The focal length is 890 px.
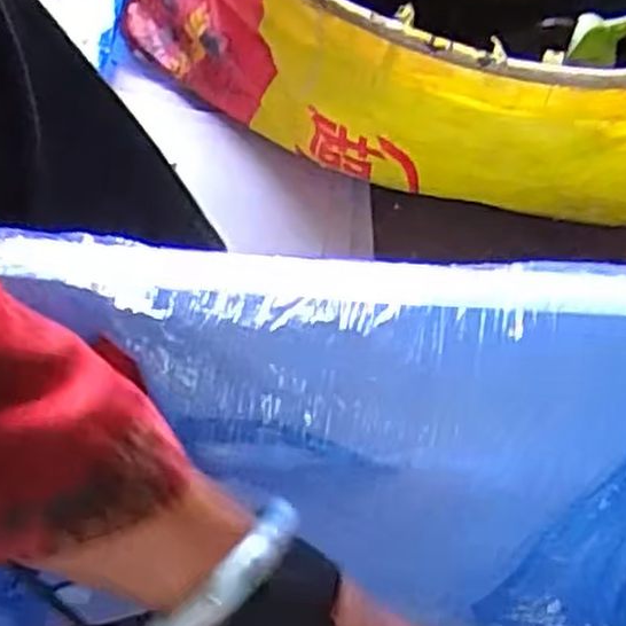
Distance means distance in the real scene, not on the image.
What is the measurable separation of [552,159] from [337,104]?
0.163m

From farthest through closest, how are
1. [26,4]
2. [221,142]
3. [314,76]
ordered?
[221,142], [314,76], [26,4]

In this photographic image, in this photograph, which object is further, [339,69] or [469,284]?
[339,69]

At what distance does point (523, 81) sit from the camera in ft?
1.981

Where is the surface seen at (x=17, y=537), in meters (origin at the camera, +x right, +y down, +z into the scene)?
(-0.094, 0.071, 0.276)

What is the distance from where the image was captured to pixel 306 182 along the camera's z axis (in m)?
0.780

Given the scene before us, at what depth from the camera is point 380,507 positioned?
0.367 meters

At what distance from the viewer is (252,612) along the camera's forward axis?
316 mm

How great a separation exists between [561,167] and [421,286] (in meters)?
0.363

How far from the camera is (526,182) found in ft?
2.285

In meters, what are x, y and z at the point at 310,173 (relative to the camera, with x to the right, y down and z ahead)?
(-0.003, -0.120, 0.773)

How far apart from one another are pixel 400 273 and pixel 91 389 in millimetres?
140

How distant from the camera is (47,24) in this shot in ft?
1.403

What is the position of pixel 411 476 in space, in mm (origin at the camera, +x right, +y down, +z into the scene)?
(39, 65, 355)

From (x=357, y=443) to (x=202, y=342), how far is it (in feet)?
0.243

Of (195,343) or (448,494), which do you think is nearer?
(195,343)

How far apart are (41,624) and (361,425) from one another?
0.205m

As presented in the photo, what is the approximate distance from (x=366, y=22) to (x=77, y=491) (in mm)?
426

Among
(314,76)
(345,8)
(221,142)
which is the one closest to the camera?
(345,8)

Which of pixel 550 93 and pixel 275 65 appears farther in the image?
pixel 275 65

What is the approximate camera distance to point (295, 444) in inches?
13.60

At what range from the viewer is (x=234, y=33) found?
71.8cm

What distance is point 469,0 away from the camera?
68.5cm
